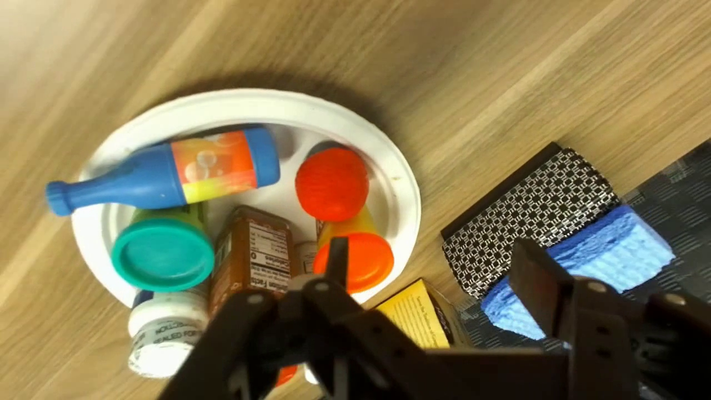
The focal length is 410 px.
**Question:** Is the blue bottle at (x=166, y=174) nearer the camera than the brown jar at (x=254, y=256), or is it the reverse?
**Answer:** That would be the blue bottle.

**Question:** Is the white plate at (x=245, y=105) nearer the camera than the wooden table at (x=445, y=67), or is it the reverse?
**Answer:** That would be the white plate.

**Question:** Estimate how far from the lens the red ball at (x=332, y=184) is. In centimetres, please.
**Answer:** It's about 23.1 cm away.

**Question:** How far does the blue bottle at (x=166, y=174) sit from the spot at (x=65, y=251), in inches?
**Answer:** I get 5.1 in.

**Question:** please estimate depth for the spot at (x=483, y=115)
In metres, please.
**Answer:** Maybe 0.266 m.

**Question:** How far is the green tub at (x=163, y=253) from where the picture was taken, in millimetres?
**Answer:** 217 mm.

